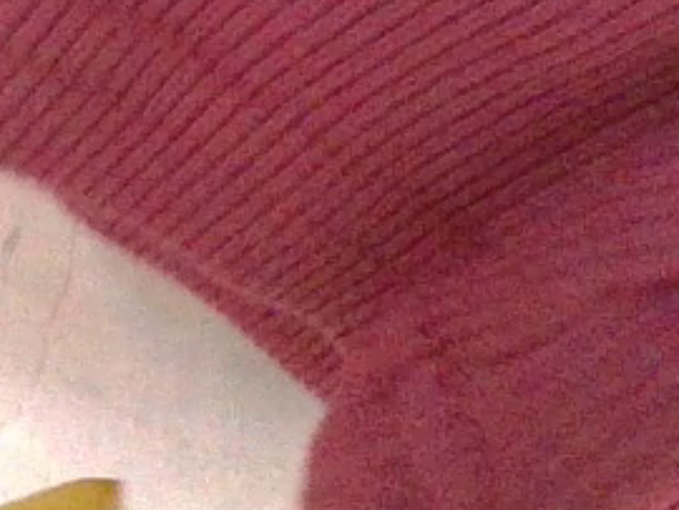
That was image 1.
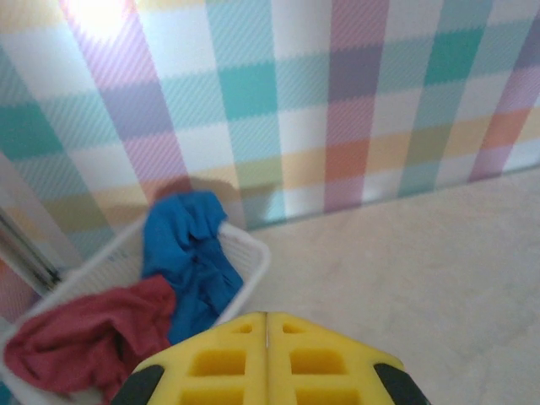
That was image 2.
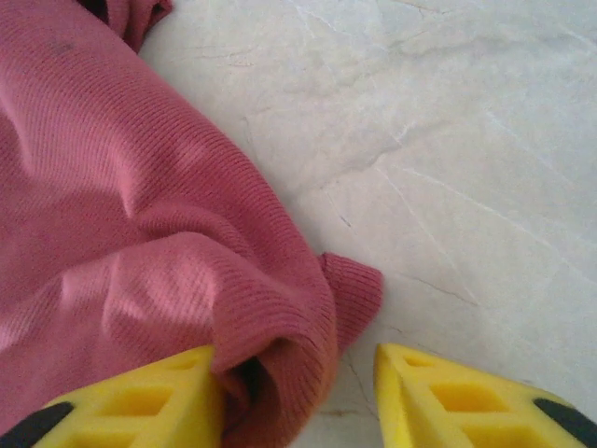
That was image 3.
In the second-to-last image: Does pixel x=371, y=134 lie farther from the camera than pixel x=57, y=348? Yes
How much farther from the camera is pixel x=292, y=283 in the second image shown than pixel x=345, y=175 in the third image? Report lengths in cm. 47.8 centimetres
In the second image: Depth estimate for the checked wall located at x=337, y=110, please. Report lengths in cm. 58.0 centimetres
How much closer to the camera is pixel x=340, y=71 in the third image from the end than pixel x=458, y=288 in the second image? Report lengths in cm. 49.8 centimetres
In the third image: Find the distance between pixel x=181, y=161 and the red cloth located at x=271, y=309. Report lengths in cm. 6.1 centimetres
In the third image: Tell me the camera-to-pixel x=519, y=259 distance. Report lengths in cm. 10.6 centimetres
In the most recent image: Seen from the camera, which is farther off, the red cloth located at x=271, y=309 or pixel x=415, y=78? Pixel x=415, y=78
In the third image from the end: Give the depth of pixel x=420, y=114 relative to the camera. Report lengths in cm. 7.4 centimetres
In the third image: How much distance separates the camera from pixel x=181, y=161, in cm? 11.8 centimetres
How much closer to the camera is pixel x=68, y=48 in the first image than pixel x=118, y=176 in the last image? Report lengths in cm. 5.3 centimetres
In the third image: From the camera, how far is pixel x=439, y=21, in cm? 12.8 centimetres
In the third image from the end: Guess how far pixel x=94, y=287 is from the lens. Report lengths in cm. 9.1 centimetres
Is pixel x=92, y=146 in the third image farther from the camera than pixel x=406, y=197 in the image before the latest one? No
